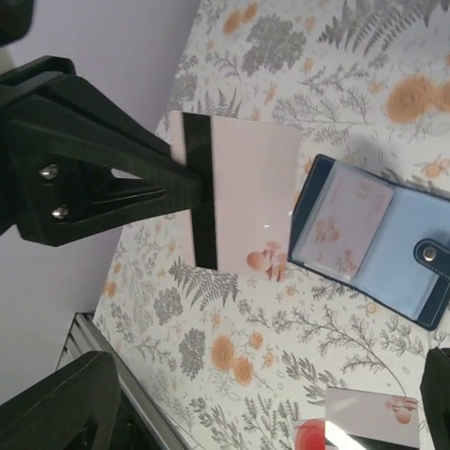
<question>Sideways adjustment for the card located at (356, 194)?</question>
<answer>7.0 cm to the right.</answer>
<question>Distance of the card located at (356, 194) from the lens?</question>
<answer>Approx. 35.2 cm.</answer>
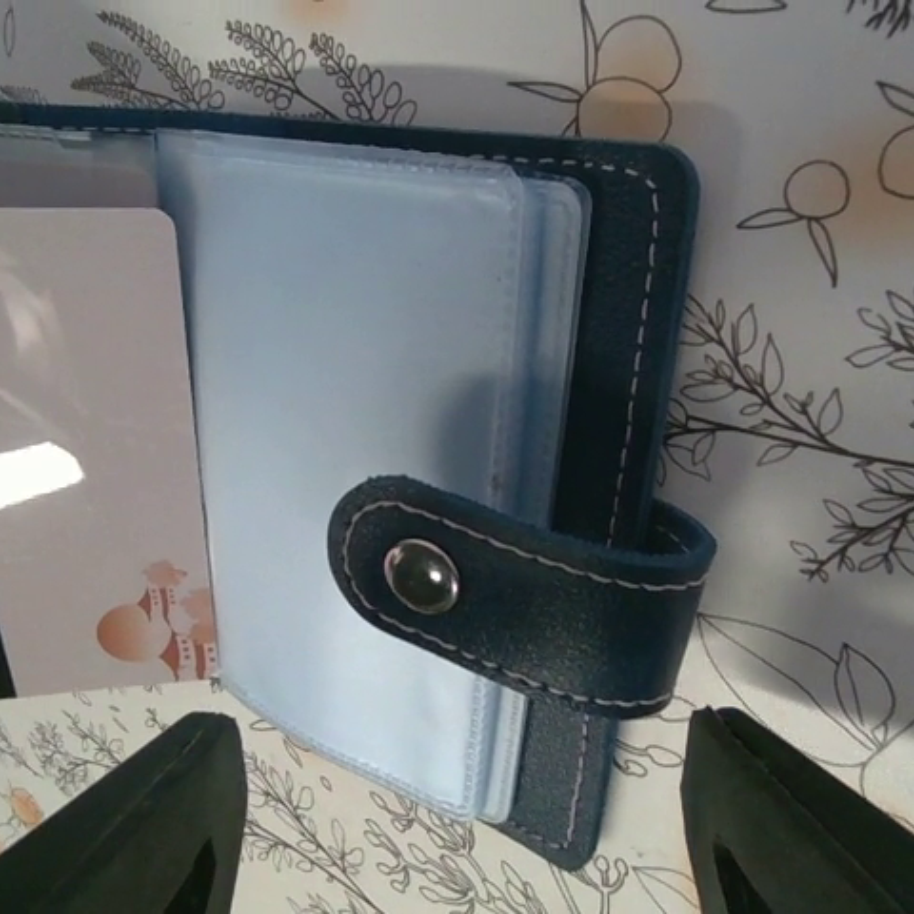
<question>Sideways adjustment for the navy card holder located at (528, 581)?</question>
<answer>0.6 cm to the right.</answer>
<question>Distance of the navy card holder located at (528, 581) from the lens?</question>
<answer>Approx. 9.0 cm.</answer>
